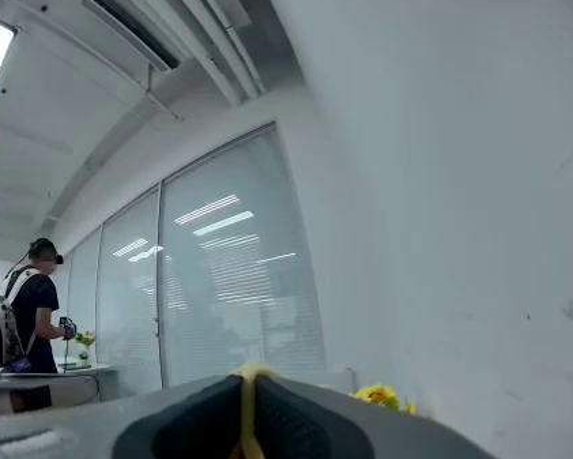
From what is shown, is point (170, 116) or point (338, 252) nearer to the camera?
point (338, 252)

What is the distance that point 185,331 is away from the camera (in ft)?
3.396

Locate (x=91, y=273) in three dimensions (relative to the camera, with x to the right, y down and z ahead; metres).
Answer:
(-2.155, 0.386, 1.636)

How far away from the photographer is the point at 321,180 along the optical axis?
3.576 ft

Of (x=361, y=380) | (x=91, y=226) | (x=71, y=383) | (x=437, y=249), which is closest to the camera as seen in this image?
(x=437, y=249)

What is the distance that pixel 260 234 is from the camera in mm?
1115

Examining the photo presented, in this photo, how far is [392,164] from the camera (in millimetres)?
397

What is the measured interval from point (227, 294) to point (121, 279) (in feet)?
3.867

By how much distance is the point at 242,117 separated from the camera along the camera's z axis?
1.508 m

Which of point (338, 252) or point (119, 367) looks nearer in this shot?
point (338, 252)

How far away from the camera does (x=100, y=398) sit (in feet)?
3.394

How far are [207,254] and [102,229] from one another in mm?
1698

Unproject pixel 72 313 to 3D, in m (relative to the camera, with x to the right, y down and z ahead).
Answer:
(-2.697, 0.944, 1.596)

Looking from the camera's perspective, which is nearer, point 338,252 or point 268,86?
point 338,252

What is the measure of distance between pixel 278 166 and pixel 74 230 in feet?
10.547

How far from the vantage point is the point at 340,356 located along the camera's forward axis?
2.456 feet

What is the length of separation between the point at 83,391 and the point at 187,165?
2363mm

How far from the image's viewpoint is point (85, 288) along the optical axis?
1.616 metres

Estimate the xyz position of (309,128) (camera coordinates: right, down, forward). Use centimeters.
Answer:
(15.1, -61.6, 125.4)

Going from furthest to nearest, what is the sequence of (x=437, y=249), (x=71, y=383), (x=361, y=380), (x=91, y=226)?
(x=91, y=226), (x=71, y=383), (x=361, y=380), (x=437, y=249)

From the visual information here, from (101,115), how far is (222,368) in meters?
2.925

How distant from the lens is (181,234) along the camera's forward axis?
132.0cm

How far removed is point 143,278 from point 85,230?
1.702 metres
